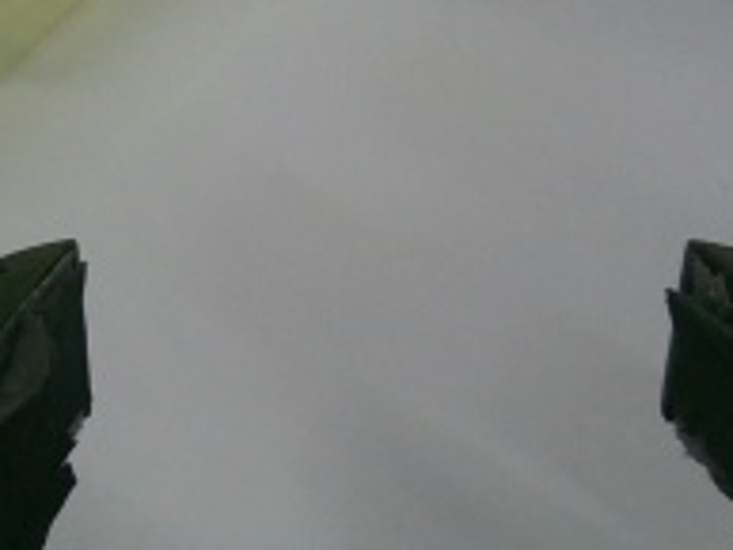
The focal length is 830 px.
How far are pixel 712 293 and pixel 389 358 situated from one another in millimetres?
98

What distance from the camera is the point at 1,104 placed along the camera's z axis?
0.765 feet

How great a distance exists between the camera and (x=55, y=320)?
8.6 cm

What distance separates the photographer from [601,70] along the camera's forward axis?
0.20 meters

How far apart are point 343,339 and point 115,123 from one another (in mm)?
93

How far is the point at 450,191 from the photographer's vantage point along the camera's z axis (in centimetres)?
19.8

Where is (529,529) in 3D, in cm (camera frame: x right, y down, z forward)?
(3.1, 4.9, 16.5)

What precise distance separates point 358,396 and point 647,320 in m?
0.06

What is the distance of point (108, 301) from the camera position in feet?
0.66

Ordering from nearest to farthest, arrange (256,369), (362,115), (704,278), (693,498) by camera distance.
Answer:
(704,278) → (693,498) → (256,369) → (362,115)

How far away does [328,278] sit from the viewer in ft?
0.64

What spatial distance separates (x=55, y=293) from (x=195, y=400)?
0.10 meters

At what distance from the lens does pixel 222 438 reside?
0.18 m

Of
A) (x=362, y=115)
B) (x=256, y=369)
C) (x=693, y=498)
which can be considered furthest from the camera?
(x=362, y=115)

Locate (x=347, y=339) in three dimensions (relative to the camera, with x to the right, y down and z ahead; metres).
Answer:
(-0.005, 0.014, 0.187)

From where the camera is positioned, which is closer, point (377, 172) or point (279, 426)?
point (279, 426)

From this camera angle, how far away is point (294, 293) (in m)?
0.19

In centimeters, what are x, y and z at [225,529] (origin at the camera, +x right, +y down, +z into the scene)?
(-3.0, 5.4, 17.4)

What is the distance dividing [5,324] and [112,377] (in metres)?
0.12

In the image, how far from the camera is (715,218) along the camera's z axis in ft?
0.60

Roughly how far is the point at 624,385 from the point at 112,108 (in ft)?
0.50

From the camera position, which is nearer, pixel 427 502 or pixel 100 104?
pixel 427 502
